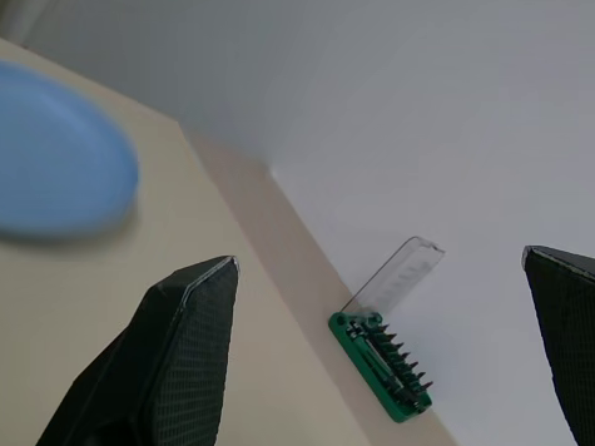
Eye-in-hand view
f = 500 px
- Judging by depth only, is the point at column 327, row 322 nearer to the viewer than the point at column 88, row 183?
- No.
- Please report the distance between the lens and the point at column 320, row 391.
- I'd estimate 48.2cm.
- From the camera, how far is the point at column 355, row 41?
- The depth is 83.0cm.
